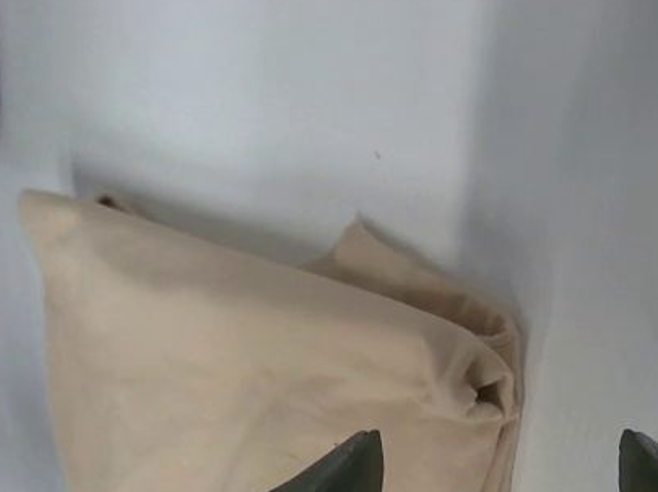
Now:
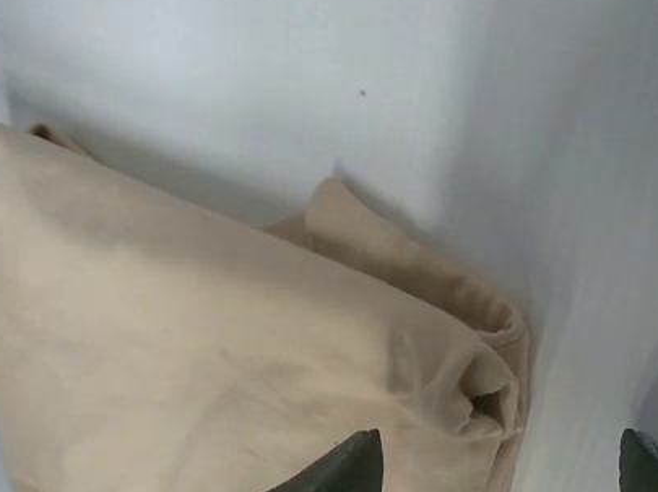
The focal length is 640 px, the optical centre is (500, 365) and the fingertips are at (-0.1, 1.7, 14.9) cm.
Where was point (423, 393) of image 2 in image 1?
[436, 389]
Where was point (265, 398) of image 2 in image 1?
[305, 408]
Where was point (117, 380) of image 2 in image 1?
[180, 403]
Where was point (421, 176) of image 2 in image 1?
[430, 218]
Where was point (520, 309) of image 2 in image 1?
[512, 317]
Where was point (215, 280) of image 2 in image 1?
[259, 311]
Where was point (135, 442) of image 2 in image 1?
[196, 458]
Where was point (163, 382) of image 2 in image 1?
[220, 401]
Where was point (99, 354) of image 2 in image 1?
[158, 384]
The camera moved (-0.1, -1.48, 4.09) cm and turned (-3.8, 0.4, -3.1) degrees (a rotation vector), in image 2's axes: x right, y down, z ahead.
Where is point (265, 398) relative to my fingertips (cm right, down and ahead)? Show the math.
Match in image 1: (305, 408)
Lens distortion: small
With the camera's turn undone = (305, 408) rotated by (3.8, -0.4, 3.1) degrees = (300, 355)
Parallax in y = 355 - 398 = -43 px
Pixels from centre = 355 - 365 = -10 px
Depth = (focal length * move down - pixels from centre * move ahead) / parallax = (640 * (-1.48) - (-10) * 4.09) / (-43) = (-947.2 - (-40.9)) / (-43) = -906.3 / (-43) = 21.1 cm
Right of the camera = (x - centre x) * depth / focal length = (265 - 500) * 21.1 / 640 = -7.7 cm
Down from the camera = (y - centre y) * depth / focal length = (398 - 365) * 21.1 / 640 = 1.1 cm
Offset = (right, down, depth) - fingertips = (-7.7, 1.1, 21.1) - (-0.1, 1.7, 14.9) = (-7.6, -0.6, 6.2) cm
Between the fingers? no
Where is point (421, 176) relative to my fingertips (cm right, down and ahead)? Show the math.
Match in image 1: (430, 218)
Lens distortion: small, but the parallax is too slight for a reliable depth
Estimated depth ≈ 17.4 cm
Right of the camera = (x - centre x) * depth / focal length = (421 - 500) * 17.4 / 640 = -2.1 cm
Down from the camera = (y - centre y) * depth / focal length = (176 - 365) * 17.4 / 640 = -5.1 cm
Offset = (right, down, depth) - fingertips = (-2.1, -5.1, 17.4) - (-0.1, 1.7, 14.9) = (-2.0, -6.8, 2.5) cm
Between the fingers? no
